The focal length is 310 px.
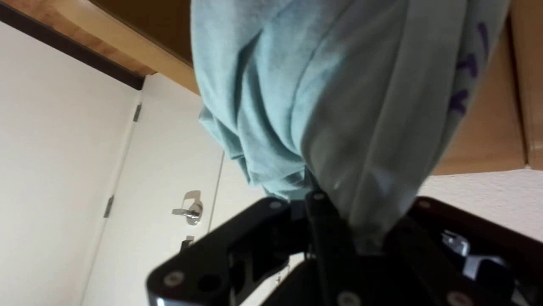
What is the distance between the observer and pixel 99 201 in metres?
1.684

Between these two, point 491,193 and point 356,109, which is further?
point 491,193

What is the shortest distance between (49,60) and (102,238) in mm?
965

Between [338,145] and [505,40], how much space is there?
0.646 metres

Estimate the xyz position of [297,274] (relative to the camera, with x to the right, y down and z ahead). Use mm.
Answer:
(7, 34, 88)

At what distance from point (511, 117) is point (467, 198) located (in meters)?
0.217

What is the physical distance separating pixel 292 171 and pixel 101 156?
184.9cm

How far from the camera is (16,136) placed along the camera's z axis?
1.466 metres

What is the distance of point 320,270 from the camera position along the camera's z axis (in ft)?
0.261

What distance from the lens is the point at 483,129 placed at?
0.604 m

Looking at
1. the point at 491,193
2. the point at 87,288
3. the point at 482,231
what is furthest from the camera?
the point at 87,288

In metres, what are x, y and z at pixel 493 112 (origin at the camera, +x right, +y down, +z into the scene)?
(0.418, -0.078, 0.593)

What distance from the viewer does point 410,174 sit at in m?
0.106

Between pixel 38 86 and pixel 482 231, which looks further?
pixel 38 86

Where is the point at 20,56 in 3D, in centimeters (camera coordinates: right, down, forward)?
(-123.2, -47.1, 151.6)

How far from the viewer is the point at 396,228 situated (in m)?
0.102

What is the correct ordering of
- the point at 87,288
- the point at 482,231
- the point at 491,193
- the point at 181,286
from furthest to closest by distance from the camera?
the point at 87,288 → the point at 491,193 → the point at 482,231 → the point at 181,286

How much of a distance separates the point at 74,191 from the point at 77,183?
4.1 cm

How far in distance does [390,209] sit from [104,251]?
1.775m

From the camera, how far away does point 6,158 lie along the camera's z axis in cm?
142.6

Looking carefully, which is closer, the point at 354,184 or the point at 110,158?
the point at 354,184

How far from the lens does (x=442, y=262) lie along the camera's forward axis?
8.3 centimetres

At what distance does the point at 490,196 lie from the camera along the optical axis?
690mm
